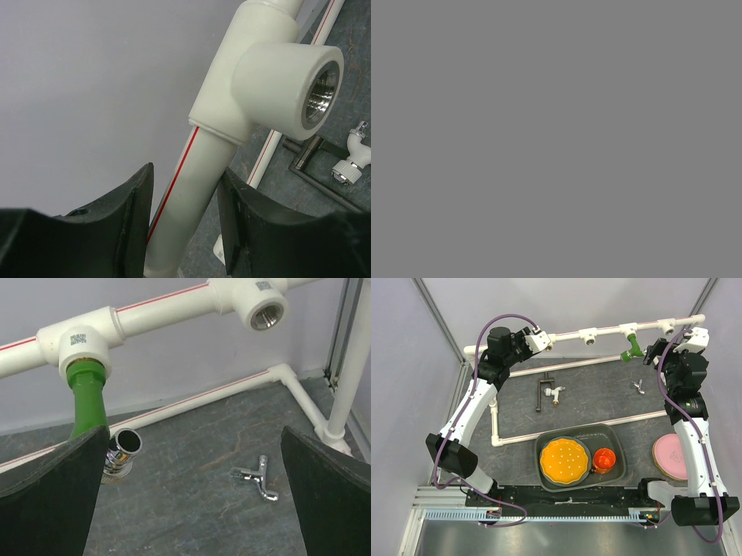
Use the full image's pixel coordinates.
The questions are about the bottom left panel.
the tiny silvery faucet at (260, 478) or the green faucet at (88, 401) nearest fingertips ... The green faucet.
